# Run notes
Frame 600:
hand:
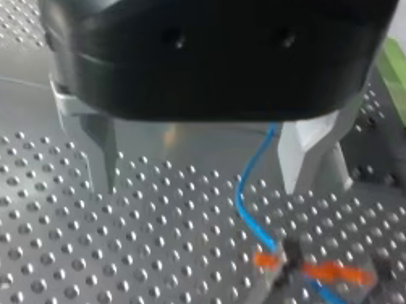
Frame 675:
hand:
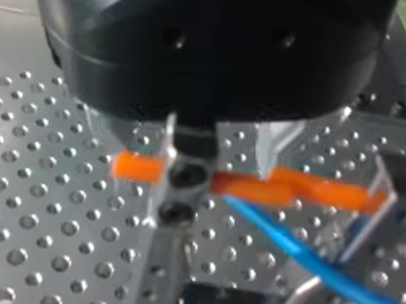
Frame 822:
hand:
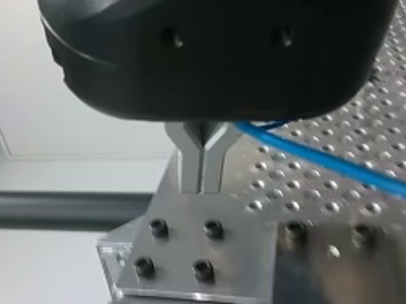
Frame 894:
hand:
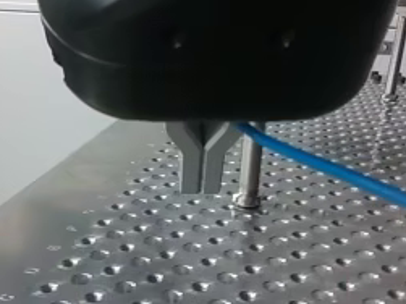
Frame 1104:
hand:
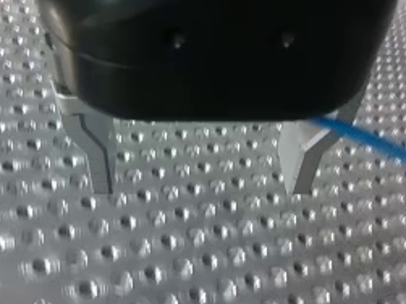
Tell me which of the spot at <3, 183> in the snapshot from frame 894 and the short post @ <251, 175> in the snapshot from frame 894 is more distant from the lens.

the spot at <3, 183> in the snapshot from frame 894

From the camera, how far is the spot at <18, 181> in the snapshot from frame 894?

146.3 cm

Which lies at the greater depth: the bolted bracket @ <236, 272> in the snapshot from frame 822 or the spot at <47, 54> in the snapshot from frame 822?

the spot at <47, 54> in the snapshot from frame 822

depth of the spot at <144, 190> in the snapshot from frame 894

30.1 cm

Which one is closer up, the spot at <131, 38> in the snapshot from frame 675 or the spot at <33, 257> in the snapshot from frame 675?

the spot at <131, 38> in the snapshot from frame 675

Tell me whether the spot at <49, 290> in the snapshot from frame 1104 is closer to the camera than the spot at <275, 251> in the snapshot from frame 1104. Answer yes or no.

yes

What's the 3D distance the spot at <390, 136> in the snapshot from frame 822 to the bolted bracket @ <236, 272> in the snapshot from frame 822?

14.9 cm

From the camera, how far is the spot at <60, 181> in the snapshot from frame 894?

30.2 cm

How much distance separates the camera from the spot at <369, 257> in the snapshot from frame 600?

37.6 cm

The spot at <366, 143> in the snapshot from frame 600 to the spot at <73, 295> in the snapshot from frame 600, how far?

31.5 cm

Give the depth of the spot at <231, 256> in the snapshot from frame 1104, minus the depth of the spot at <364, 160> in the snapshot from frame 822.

-7.9 cm

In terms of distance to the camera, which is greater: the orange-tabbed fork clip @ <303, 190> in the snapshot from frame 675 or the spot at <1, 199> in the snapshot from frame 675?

the spot at <1, 199> in the snapshot from frame 675

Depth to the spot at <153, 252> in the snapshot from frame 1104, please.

20.8 cm

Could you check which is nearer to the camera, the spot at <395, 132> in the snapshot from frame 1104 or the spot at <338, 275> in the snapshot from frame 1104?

the spot at <338, 275> in the snapshot from frame 1104

